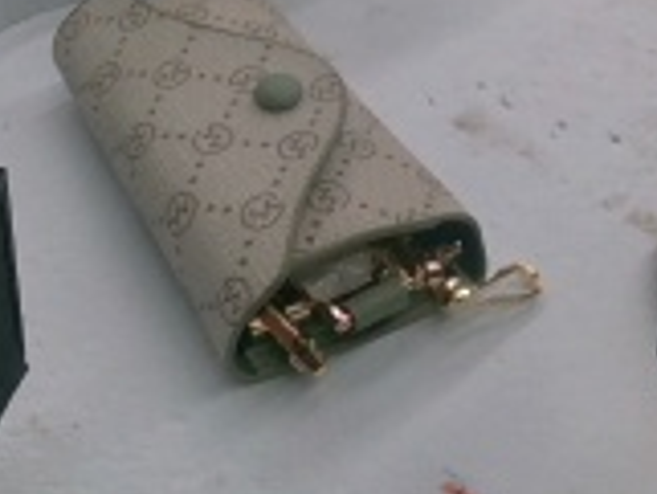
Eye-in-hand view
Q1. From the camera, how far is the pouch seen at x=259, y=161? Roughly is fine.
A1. 17 centimeters

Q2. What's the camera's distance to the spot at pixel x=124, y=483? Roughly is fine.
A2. 16 centimeters

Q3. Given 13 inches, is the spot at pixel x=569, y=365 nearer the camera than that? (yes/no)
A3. Yes

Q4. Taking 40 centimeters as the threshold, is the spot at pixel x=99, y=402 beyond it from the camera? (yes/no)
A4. No

